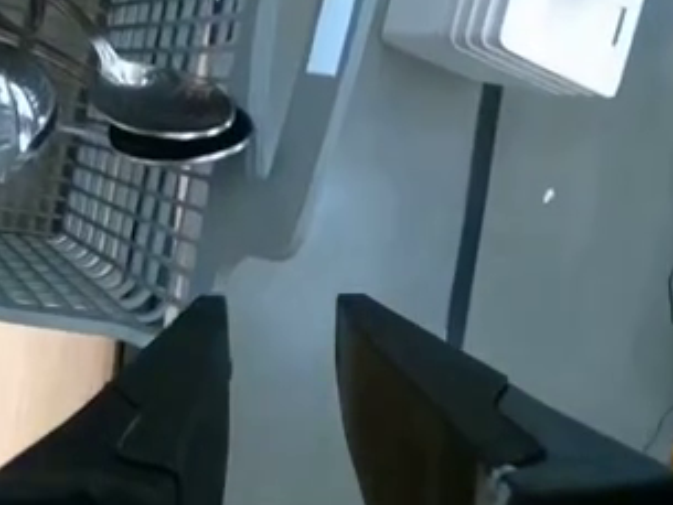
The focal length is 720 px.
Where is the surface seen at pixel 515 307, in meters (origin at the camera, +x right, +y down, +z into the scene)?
(0.469, 0.146, 2.073)

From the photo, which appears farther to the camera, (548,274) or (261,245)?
(548,274)

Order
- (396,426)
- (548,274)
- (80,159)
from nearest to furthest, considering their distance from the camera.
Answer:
(396,426) → (80,159) → (548,274)

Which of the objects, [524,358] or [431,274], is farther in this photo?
[524,358]

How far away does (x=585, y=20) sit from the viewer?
146.3 cm

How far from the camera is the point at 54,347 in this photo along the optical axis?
0.373 meters

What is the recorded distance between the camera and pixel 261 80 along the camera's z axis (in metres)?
0.229

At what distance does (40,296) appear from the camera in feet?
0.784

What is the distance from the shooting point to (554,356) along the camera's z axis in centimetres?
224.2

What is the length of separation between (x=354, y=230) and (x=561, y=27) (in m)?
0.582

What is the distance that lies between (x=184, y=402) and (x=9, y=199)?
302mm

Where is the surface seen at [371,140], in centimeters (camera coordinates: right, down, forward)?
(7.1, -25.2, 162.4)

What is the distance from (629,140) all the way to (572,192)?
0.920ft

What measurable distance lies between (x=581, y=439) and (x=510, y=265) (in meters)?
1.999

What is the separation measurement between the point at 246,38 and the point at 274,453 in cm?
150.4

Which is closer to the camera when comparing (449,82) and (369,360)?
(369,360)

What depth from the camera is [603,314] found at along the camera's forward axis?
234.8 centimetres

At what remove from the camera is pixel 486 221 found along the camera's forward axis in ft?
6.302

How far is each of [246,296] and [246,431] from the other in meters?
0.307

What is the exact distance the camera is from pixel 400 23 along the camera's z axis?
1.512 m

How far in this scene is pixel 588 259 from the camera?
2236 mm

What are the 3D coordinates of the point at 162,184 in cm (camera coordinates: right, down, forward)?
(-6.8, -2.6, 27.0)

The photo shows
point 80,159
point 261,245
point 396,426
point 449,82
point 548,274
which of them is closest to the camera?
point 396,426
